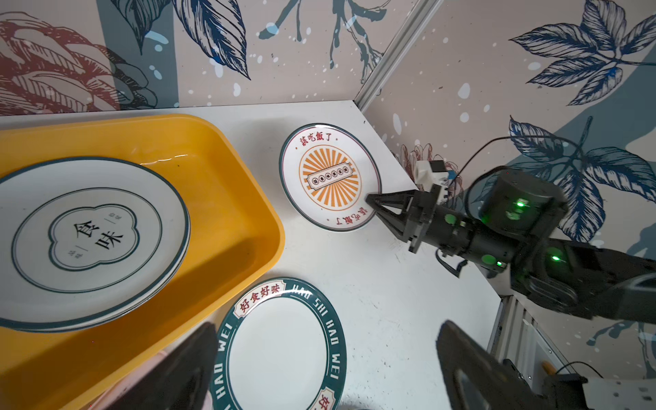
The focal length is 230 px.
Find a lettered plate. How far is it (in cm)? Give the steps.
Location: (94, 218)
Endpoints: (94, 157), (94, 325)
Apparent size = 325 - 157 = 168 px
Real size ≈ 17.8 cm
Distance from the camera = focal length * real size / apparent size = 230 * 17.8 / 168 = 24.4 cm
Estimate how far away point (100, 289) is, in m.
0.230
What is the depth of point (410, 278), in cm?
49.7
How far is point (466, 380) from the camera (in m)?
0.077
